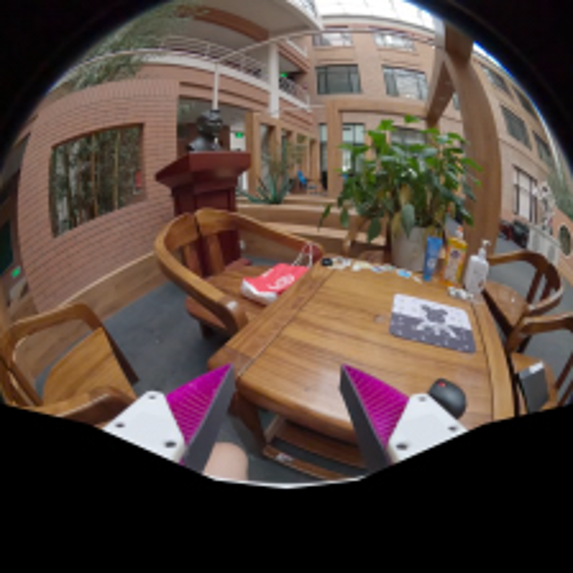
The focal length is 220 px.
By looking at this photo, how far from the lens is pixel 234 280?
1.153m

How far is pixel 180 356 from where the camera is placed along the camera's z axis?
1.183 metres

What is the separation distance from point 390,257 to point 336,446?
47.29 inches

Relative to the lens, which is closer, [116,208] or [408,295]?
[408,295]

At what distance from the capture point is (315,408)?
1.068 ft

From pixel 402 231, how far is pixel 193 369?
1.372m

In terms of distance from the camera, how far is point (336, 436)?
30.7cm

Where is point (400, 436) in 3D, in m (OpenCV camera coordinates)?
(0.048, 0.063, 0.068)

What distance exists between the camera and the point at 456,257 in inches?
23.83

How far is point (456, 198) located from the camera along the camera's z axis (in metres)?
0.750

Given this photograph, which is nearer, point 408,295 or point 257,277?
point 408,295

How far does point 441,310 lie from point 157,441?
0.694 m

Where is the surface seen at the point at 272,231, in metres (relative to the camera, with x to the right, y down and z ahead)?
(-0.076, -0.287, 1.157)

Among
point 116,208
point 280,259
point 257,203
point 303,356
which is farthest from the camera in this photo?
point 257,203

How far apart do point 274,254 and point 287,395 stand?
2.199 meters

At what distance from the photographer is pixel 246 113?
443.0 cm

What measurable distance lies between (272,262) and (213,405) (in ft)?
7.945

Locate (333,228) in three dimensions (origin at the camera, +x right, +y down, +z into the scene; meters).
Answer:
(0.507, -0.615, 2.331)

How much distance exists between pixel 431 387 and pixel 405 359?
99 millimetres

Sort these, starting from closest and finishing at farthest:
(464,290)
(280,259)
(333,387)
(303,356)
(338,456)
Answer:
(333,387)
(303,356)
(338,456)
(464,290)
(280,259)

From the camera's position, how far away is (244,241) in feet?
8.386

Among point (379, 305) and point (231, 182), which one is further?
point (231, 182)

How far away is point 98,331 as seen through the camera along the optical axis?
2.363 ft
